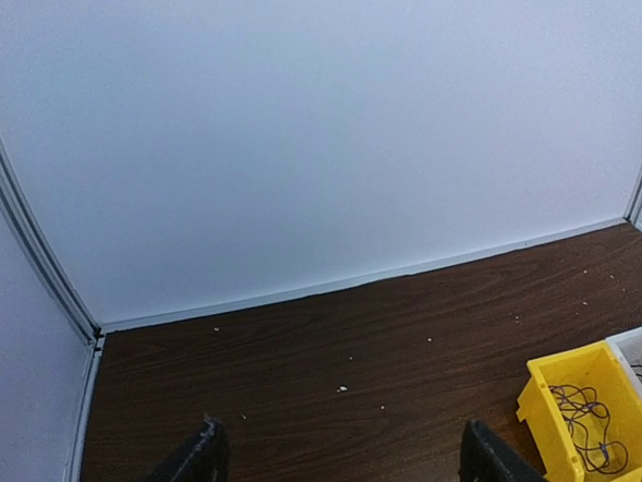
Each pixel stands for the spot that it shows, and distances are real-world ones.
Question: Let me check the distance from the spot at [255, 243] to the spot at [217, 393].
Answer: 22.0 cm

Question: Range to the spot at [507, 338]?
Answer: 45.6 cm

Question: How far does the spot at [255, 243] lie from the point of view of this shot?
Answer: 53.5 cm

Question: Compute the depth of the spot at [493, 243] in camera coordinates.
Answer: 62.9 cm

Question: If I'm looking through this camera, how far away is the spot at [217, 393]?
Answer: 43.6 cm

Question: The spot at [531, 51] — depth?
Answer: 43.3 cm

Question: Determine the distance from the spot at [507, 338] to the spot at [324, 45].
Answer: 45.6 cm

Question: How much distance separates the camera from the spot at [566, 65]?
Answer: 45.1 cm

